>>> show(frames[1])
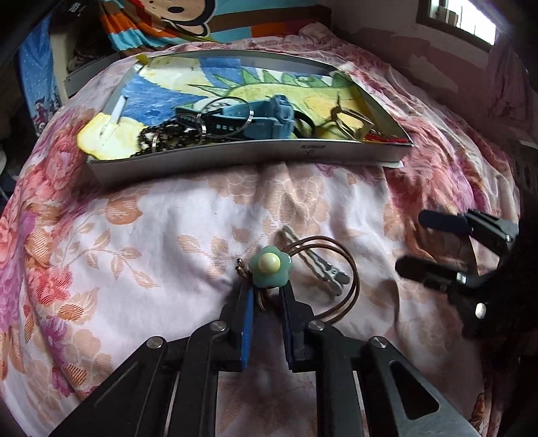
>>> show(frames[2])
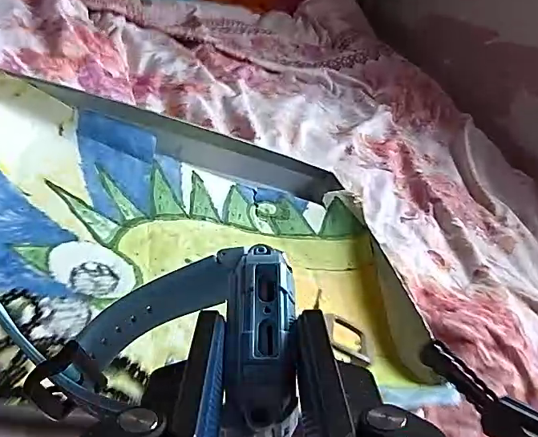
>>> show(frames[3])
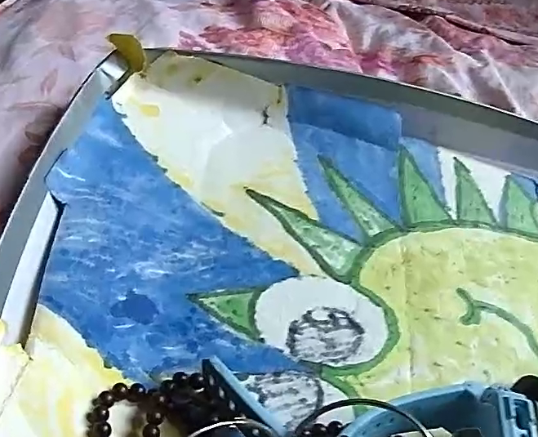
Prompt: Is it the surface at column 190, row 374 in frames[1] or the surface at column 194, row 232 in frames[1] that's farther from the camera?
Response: the surface at column 194, row 232 in frames[1]

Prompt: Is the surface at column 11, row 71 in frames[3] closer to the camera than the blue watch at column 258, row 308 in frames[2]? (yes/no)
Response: no

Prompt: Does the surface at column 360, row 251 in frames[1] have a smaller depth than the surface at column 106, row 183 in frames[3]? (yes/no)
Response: yes

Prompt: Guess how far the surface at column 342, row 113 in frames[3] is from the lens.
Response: approximately 11 in

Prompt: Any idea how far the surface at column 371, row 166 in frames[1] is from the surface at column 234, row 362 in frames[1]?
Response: approximately 9 in

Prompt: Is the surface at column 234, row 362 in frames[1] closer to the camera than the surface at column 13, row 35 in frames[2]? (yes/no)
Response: yes

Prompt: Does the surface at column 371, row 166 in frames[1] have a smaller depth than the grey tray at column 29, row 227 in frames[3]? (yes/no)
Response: no

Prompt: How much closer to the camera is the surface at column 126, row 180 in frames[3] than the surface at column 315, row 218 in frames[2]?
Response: 8 in

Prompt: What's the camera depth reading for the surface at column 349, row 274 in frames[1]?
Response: approximately 5 in

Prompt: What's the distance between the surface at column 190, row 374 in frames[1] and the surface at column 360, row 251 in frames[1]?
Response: approximately 5 in

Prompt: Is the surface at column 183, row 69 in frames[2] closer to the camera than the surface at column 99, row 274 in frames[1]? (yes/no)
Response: no

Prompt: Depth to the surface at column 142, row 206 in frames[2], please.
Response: approximately 14 in

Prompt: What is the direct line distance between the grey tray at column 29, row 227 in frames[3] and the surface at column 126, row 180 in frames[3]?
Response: approximately 2 in

